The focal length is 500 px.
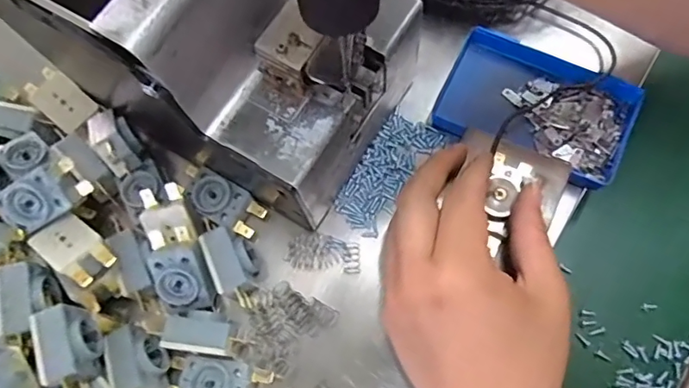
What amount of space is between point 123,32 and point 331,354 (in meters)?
0.191

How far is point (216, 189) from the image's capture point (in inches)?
11.84

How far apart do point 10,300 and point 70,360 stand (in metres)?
0.047

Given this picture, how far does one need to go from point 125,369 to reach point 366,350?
127mm

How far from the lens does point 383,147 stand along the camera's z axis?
0.316m

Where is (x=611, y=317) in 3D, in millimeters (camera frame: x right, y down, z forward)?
(163, 76, 295)

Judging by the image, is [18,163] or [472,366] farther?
[18,163]

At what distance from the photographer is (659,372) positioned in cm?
28.4

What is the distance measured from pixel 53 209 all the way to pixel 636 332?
13.53 inches

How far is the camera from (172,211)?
28.2 centimetres

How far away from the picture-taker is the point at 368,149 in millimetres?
316

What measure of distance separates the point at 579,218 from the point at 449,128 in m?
0.103

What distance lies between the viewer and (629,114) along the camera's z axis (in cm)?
30.5

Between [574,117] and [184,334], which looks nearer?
[184,334]

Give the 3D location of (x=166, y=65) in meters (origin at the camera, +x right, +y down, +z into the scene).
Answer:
(-0.071, -0.051, 0.203)

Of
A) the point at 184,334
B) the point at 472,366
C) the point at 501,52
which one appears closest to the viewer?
the point at 472,366

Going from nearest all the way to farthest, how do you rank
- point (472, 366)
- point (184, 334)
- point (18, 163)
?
point (472, 366), point (184, 334), point (18, 163)

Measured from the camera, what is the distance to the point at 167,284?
276mm

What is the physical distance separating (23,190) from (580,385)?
33.1 centimetres

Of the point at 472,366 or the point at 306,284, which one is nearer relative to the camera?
the point at 472,366

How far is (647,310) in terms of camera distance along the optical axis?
0.970 ft

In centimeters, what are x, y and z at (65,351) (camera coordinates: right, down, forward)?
(-13.7, 7.7, 24.6)

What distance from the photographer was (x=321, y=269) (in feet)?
0.969
